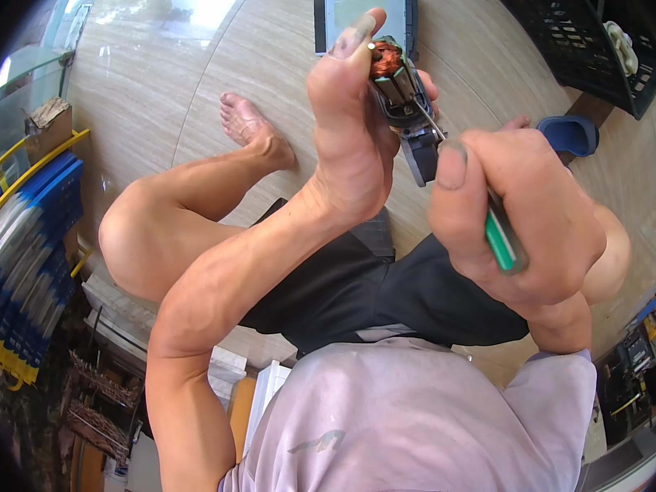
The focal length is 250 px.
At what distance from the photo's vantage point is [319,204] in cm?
16.2

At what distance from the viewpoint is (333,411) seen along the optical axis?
0.18 m

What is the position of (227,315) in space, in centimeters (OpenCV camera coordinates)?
(-9.0, 6.2, 20.6)

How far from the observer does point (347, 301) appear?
37.7 cm

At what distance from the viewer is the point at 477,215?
0.08 meters

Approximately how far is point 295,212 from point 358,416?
0.19 metres

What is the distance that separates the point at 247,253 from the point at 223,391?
1564 millimetres

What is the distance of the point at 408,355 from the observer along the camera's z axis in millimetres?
287

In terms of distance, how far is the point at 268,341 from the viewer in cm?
151.9

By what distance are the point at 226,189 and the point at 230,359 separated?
4.079 ft

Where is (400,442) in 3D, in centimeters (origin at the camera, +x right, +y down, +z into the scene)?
(5.9, 16.6, 15.8)

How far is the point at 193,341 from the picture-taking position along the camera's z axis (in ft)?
0.67

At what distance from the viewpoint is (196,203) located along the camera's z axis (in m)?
0.29

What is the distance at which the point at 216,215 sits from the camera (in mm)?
337

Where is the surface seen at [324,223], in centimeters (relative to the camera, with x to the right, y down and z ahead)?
(-0.2, -1.5, 16.7)
